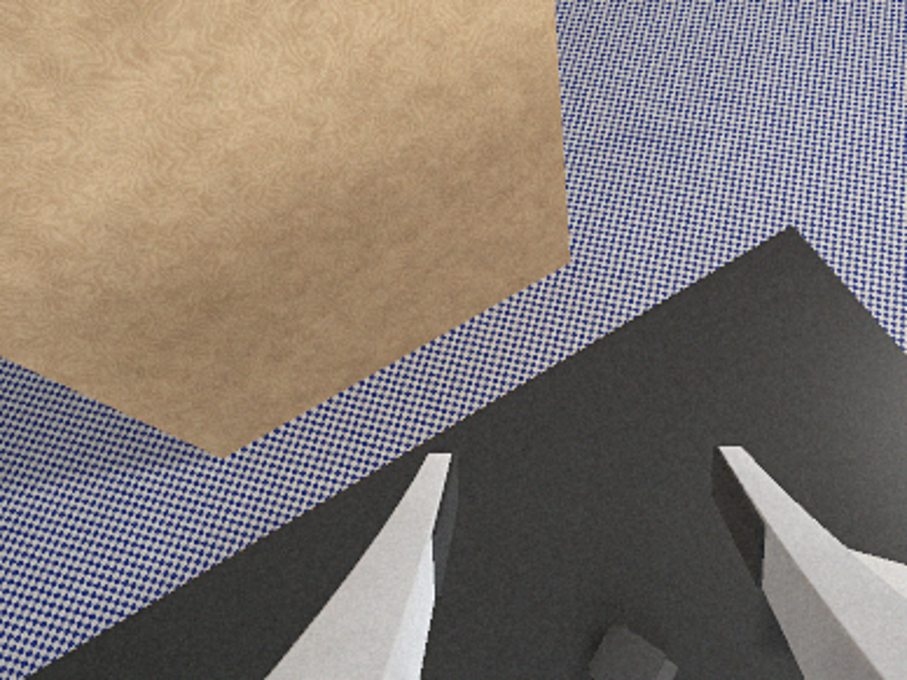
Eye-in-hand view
Tell me how far the end effector's fingertips are from the plug near column 632, row 669. (in meters)

0.284 meters

The gripper tips — how far from the point at column 265, row 587, in meters?

0.345 meters

Please tell me the depth of the point at column 644, row 671 as seen from the camera. (in meters)

0.382 meters

would 0.54 meters of forward travel leave the gripper short of the point at column 688, row 473
Write 1 for yes and 0 for no.

0

Report the horizontal and vertical correction that brings the gripper in line with the point at column 688, row 473. (in meters)

right: 0.082 meters, then down: 0.128 meters

Aligning with the point at column 644, row 671. Lateral correction? Vertical correction, in meters?

right: 0.047 meters, then down: 0.206 meters

